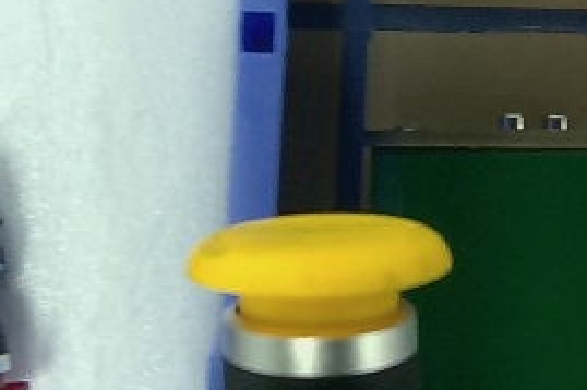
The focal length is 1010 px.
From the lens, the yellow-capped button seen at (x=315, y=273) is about 14.1 cm away.
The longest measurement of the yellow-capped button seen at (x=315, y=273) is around 3.7 cm.
